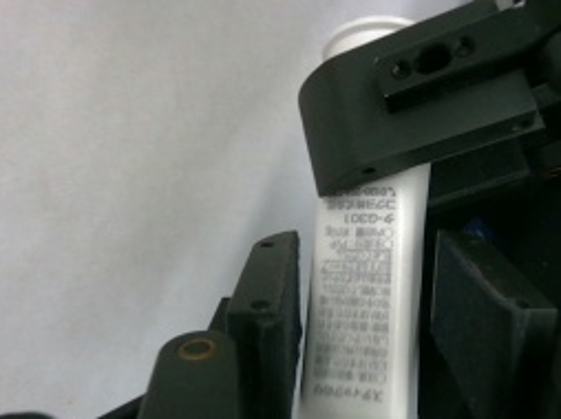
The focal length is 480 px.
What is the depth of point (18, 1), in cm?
13.5
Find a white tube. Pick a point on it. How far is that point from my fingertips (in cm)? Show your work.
Where the fingertips would meet: pixel (369, 267), depth ≈ 11.4 cm
White tube: pixel (358, 336), depth ≈ 8.9 cm
Ahead = object depth - fingertip depth = 8.9 - 11.4 = -2.5 cm
Right of the fingertips ≈ -0.4 cm
Down from the fingertips ≈ 1.1 cm
Distance = √(ahead² + right² + down²) = √((-2.5)² + (-0.4)² + 1.1²) = 2.8 cm
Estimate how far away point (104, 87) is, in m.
0.145
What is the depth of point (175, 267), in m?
0.151
